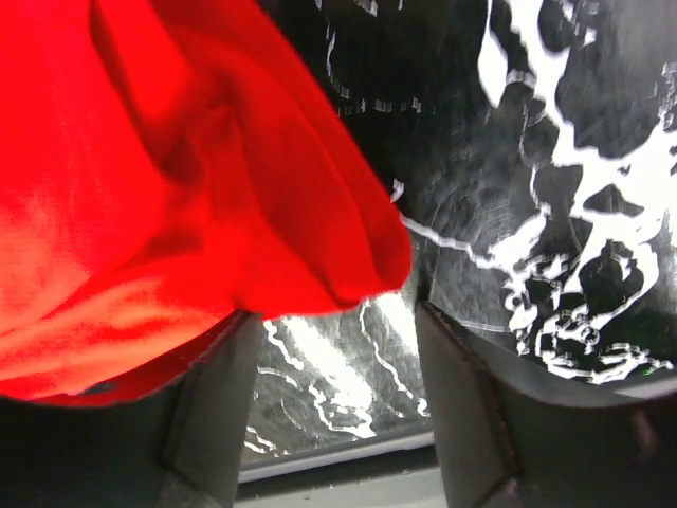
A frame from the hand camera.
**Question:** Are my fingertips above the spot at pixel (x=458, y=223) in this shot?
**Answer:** no

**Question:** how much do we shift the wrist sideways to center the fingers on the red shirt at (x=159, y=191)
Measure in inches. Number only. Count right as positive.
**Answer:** -1.8

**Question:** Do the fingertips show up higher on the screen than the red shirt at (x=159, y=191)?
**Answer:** no

